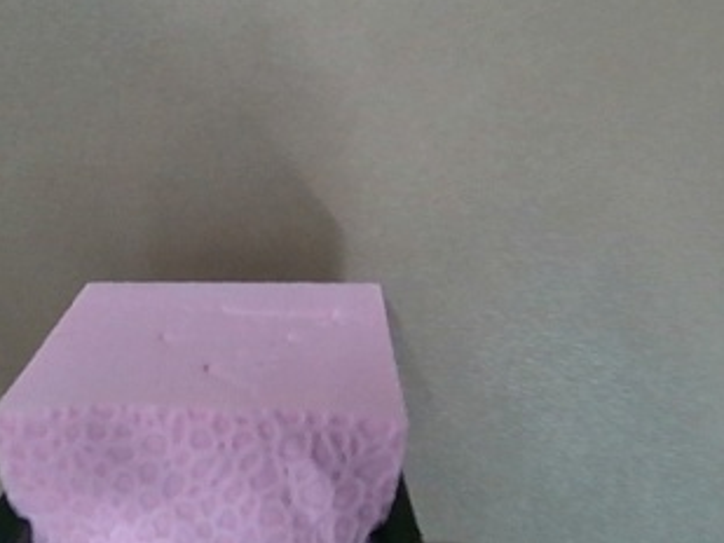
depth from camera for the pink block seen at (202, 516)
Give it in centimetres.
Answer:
13.0 cm
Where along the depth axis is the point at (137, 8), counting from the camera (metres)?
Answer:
0.185 m
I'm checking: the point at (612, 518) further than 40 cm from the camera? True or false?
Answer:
False
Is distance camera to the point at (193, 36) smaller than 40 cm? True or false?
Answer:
True
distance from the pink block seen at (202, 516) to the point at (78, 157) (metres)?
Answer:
0.094 m
